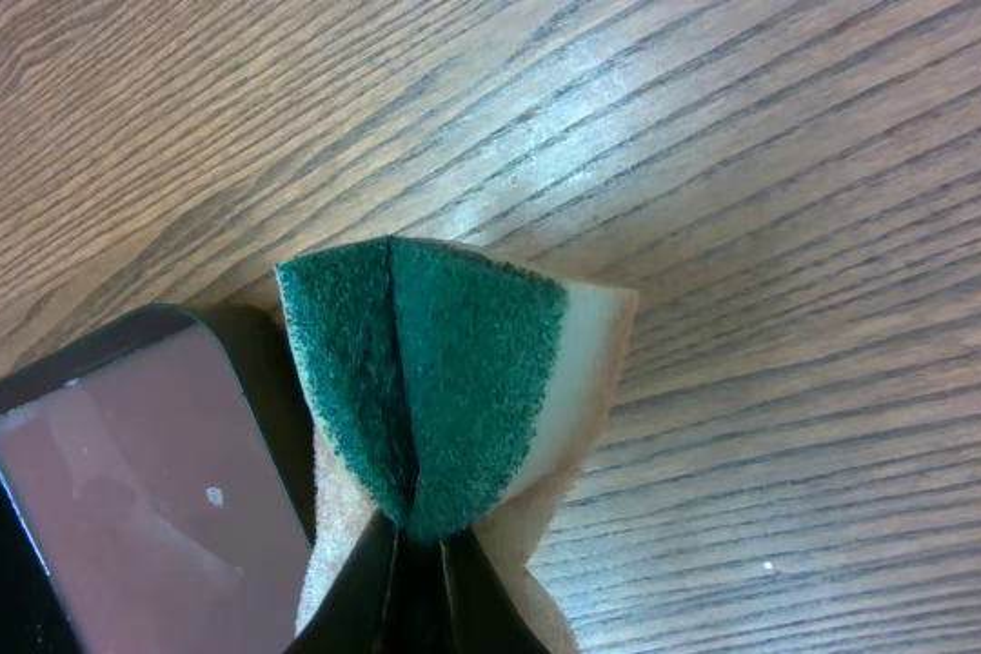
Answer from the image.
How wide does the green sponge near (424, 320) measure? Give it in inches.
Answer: 1.6
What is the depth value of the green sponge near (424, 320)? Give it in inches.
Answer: 3.3
